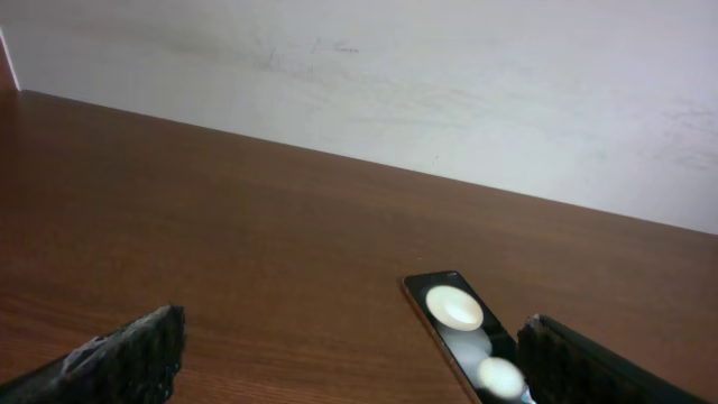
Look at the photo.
(1) how far the spot at pixel (145, 157) from the spot at pixel (38, 108)
[a] 6.1 cm
[b] 11.7 cm
[c] 22.5 cm
[d] 3.2 cm
Solution: c
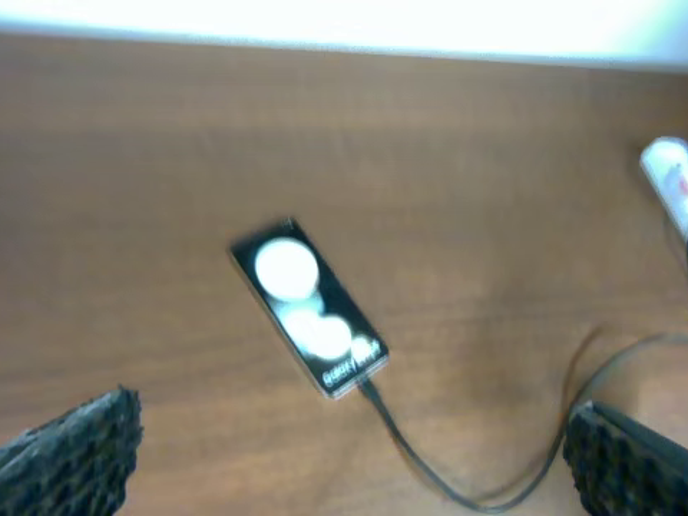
(2) how far the spot at pixel (456, 175) from the spot at pixel (181, 248)
[a] 18.0 cm
[b] 10.3 cm
[c] 31.3 cm
[d] 5.9 cm
Solution: c
